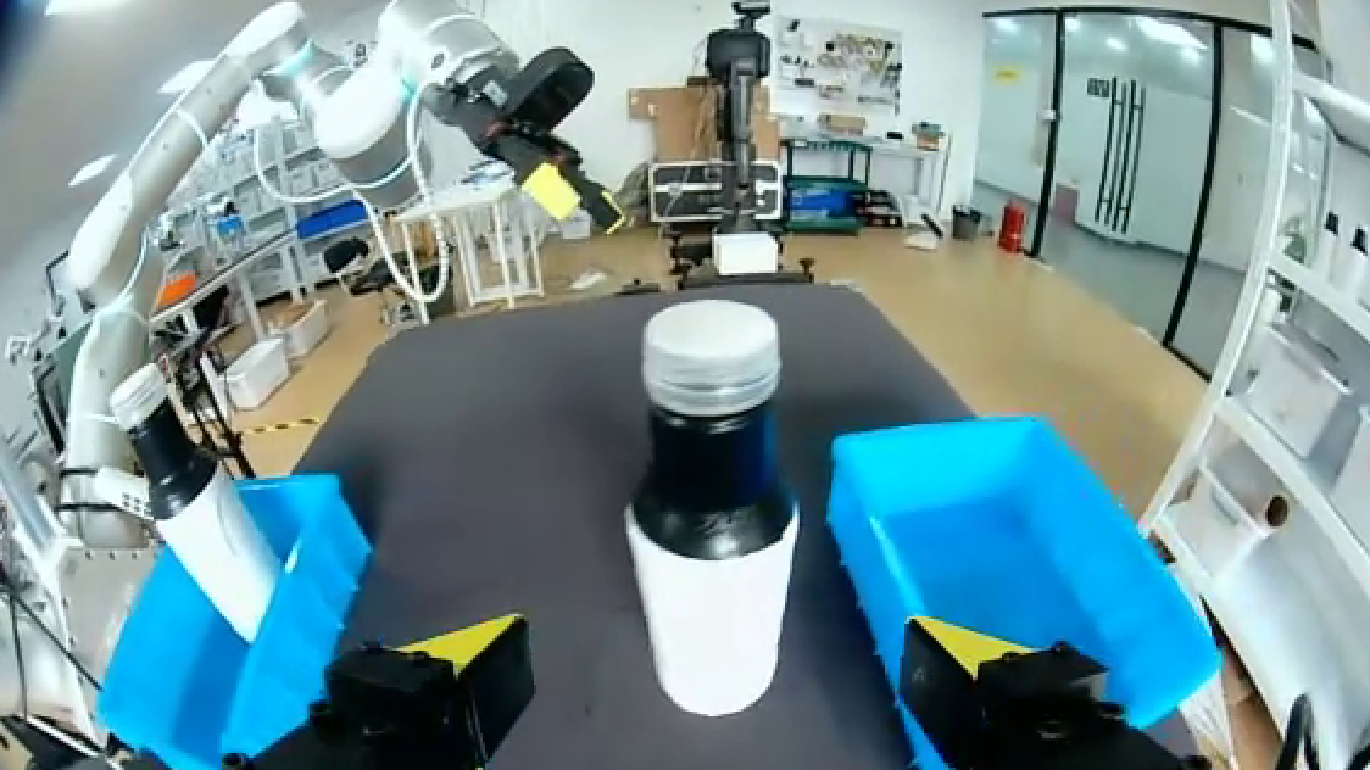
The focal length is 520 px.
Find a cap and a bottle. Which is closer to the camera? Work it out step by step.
Cap: pixel (710, 352), depth ≈ 13.9 cm
Bottle: pixel (710, 515), depth ≈ 16.5 cm
Compare the depths: 13.9 < 16.5
Closer to the camera: cap
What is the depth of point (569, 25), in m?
2.84
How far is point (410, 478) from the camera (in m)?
0.38
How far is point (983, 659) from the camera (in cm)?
8.0
